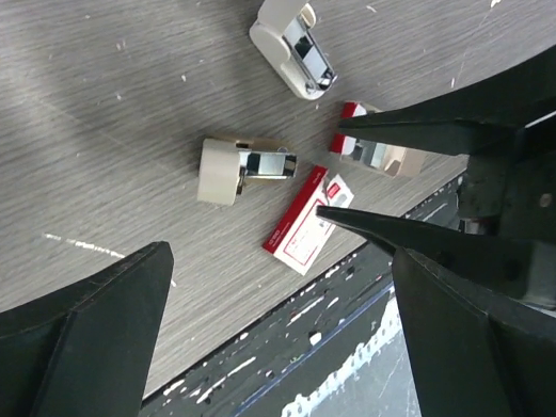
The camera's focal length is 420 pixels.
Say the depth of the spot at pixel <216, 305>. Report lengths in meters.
0.273
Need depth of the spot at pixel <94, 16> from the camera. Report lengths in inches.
7.2
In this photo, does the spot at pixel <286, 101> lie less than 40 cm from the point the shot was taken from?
Yes.
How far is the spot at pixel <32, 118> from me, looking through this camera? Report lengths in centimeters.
18.0
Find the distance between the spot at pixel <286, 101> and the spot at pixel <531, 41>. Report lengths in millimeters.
326
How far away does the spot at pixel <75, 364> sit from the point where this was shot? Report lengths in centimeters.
8.3
